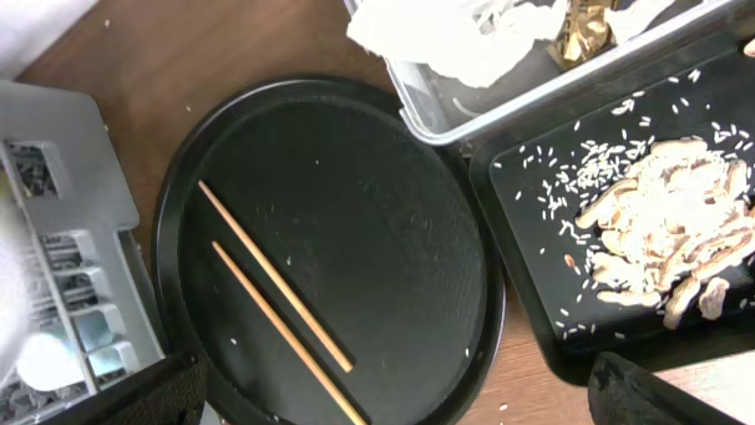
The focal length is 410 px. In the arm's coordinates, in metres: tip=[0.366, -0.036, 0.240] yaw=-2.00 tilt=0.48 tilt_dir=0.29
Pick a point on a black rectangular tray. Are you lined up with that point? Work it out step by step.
Black rectangular tray: at (547, 187)
Spot straight below the gripper: (493, 246)
Gap right in the picture ≈ 0.039 m
Gap up in the picture ≈ 0.047 m
Picture right, in the arm's axes = (cos(yaw), sin(yaw)) = (cos(-2.00), sin(-2.00)) = (-0.416, -0.909)
Picture up, in the arm's axes = (-sin(yaw), cos(yaw)) = (0.909, -0.416)
Move = gap right × picture right + gap up × picture up = 0.039 × (-0.416, -0.909) + 0.047 × (0.909, -0.416) = (0.026, -0.055) m
Goal = tip + move = (0.366, -0.036) + (0.026, -0.055) = (0.392, -0.091) m
Length of the move = √(0.026² + (-0.055)²) = 0.061 m
Lined up (within 0.02 m)? 0.061 ≥ 0.02, so no
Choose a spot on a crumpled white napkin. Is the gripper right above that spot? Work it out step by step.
Crumpled white napkin: at (461, 36)
Spot straight below the gripper: (493, 246)
Gap right in the picture ≈ -0.016 m
Gap up in the picture ≈ 0.138 m
Picture right, in the arm's axes = (cos(yaw), sin(yaw)) = (cos(-2.00), sin(-2.00)) = (-0.416, -0.909)
Picture up, in the arm's axes = (-sin(yaw), cos(yaw)) = (0.909, -0.416)
Move = gap right × picture right + gap up × picture up = -0.016 × (-0.416, -0.909) + 0.138 × (0.909, -0.416) = (0.132, -0.043) m
Goal = tip + move = (0.366, -0.036) + (0.132, -0.043) = (0.498, -0.079) m
Length of the move = √(0.132² + (-0.043)²) = 0.139 m
Lined up (within 0.02 m)? 0.139 ≥ 0.02, so no
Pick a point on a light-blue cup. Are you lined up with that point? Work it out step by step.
Light-blue cup: at (52, 359)
Spot straight below the gripper: (493, 246)
Gap right in the picture ≈ -0.389 m
Gap up in the picture ≈ -0.115 m
Picture right, in the arm's axes = (cos(yaw), sin(yaw)) = (cos(-2.00), sin(-2.00)) = (-0.416, -0.909)
Picture up, in the arm's axes = (-sin(yaw), cos(yaw)) = (0.909, -0.416)
Move = gap right × picture right + gap up × picture up = -0.389 × (-0.416, -0.909) + (-0.115) × (0.909, -0.416) = (0.057, 0.401) m
Goal = tip + move = (0.366, -0.036) + (0.057, 0.401) = (0.423, 0.365) m
Length of the move = √(0.057² + 0.401²) = 0.405 m
Lined up (within 0.02 m)? 0.405 ≥ 0.02, so no
